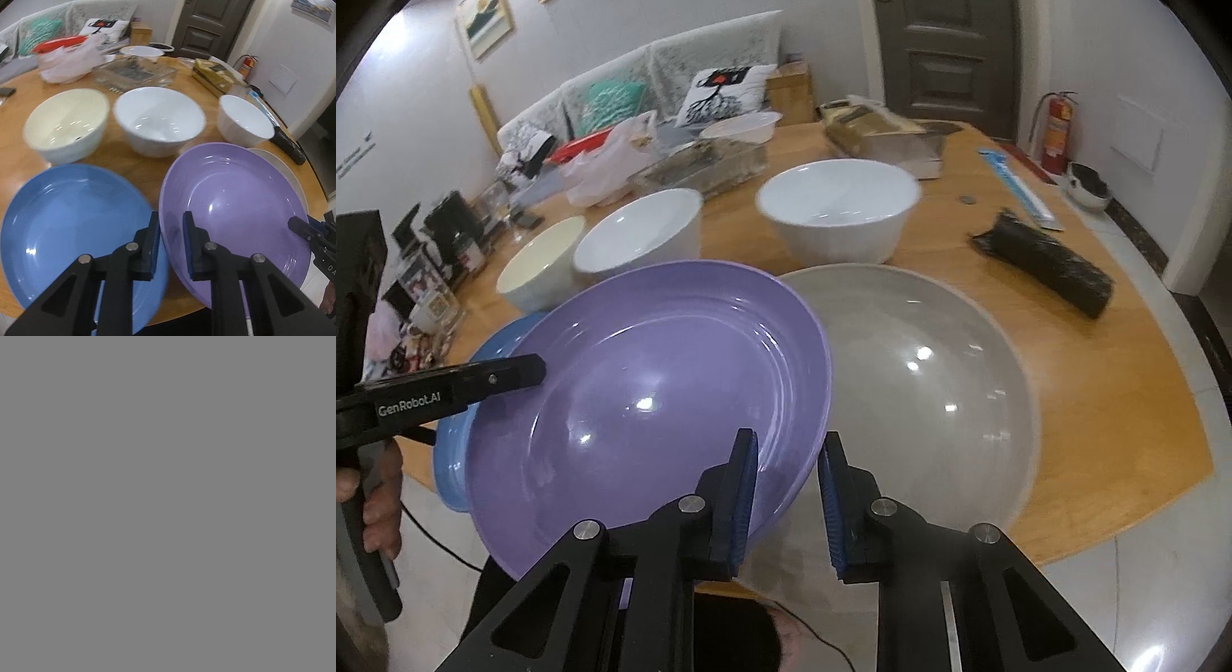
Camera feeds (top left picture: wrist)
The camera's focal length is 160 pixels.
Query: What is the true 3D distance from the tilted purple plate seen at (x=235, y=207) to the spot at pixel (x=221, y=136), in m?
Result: Close to 0.163 m.
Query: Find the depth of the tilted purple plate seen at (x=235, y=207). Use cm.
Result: Approximately 17.3 cm.
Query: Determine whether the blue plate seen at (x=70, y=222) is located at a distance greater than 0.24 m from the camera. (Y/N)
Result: N
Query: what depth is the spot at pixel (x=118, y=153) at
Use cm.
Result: 21.9 cm, roughly.
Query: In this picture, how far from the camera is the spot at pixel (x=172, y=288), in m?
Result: Approximately 0.135 m.
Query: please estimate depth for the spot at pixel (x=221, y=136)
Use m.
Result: Depth: 0.293 m.
